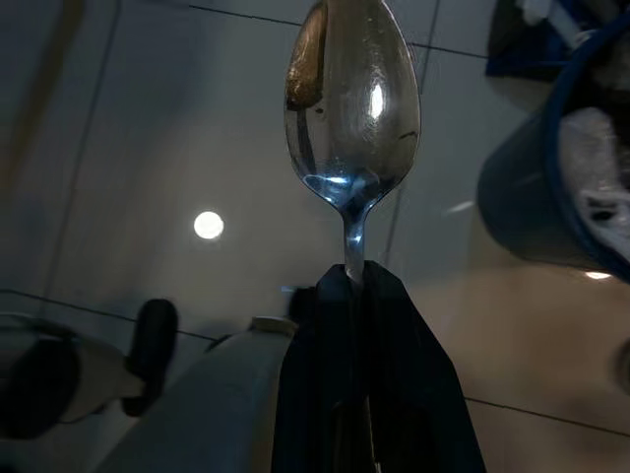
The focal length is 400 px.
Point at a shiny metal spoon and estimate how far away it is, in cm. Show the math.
Position in the image: (352, 105)
Edge pixels: (288, 143), (416, 143)
Size in pixels = 416 − 288 = 128 px
Real size ≈ 3.7 cm
Distance from the camera = focal length × real size / size in pixels = 400 × 3.7 / 128 = 11.6 cm
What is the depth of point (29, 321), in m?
0.383
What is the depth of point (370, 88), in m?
0.112
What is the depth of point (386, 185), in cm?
11.4
